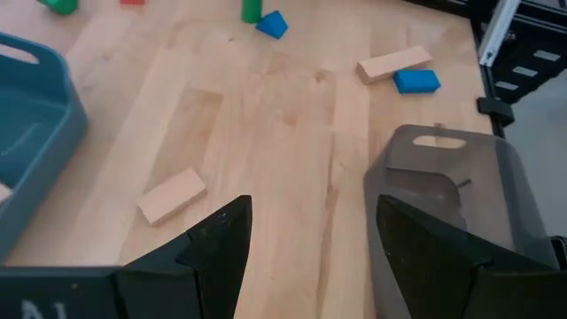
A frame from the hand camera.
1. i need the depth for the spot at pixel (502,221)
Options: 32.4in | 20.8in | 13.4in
13.4in
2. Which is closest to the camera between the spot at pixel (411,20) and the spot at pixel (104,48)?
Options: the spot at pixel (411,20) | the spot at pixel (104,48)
the spot at pixel (104,48)
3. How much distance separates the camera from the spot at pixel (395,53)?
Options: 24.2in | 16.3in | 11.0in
16.3in
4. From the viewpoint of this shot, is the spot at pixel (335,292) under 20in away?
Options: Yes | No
Yes
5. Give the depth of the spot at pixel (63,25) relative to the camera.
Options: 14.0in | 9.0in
14.0in
